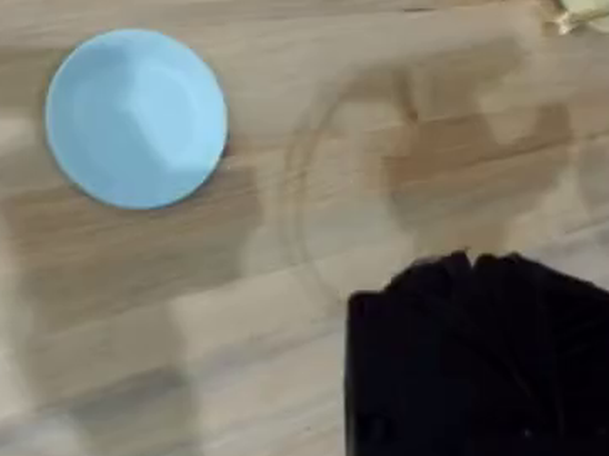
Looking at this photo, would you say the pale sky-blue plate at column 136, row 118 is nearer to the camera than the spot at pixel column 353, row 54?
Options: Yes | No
Yes

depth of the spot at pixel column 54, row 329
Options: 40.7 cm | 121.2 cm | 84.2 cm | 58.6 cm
40.7 cm

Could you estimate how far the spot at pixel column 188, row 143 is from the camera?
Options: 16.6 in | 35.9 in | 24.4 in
16.6 in

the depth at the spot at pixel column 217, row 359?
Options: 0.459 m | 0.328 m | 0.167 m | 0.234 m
0.459 m

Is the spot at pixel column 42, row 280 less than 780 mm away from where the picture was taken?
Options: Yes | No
Yes

